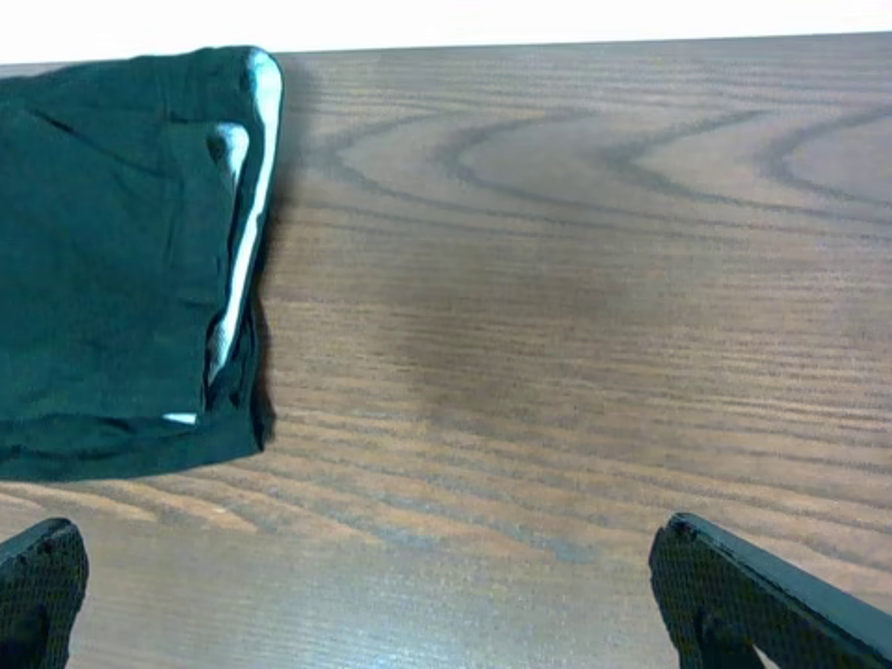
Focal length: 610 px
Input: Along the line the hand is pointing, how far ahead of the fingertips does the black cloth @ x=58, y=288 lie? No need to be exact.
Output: ~0.26 m
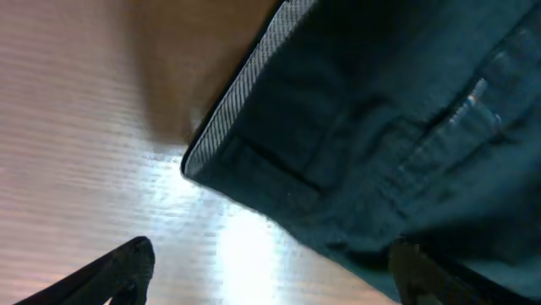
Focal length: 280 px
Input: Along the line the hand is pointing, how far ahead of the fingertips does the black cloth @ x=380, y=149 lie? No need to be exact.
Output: ~0.07 m
